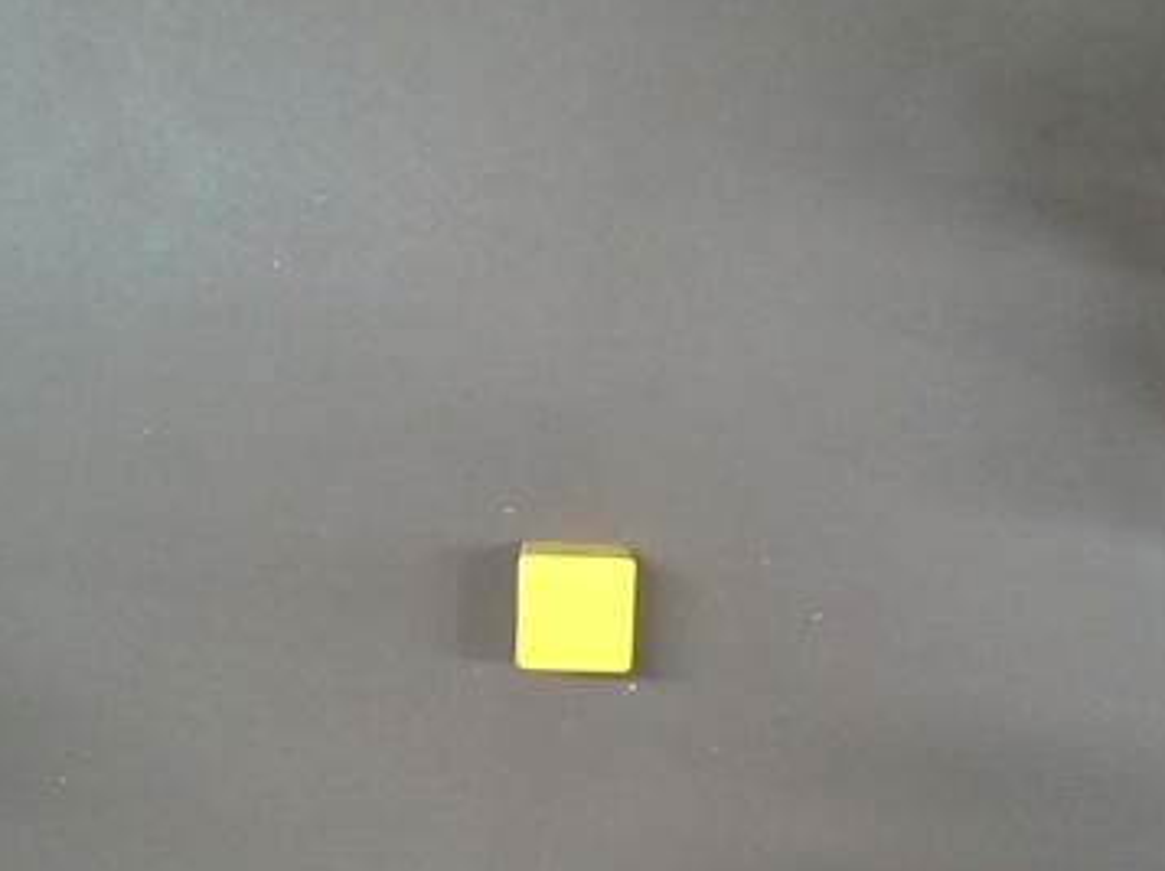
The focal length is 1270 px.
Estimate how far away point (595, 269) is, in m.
0.563
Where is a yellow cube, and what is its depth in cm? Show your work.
Location: (572, 582)
Edge pixels: (575, 543), (575, 670)
Apparent span = 670 - 543 = 127 px
Physical span: about 5.4 cm
Depth = focal length * physical span / apparent span = 1270 * 5.4 / 127 = 54.0 cm
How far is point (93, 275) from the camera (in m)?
0.559
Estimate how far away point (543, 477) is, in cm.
57.8
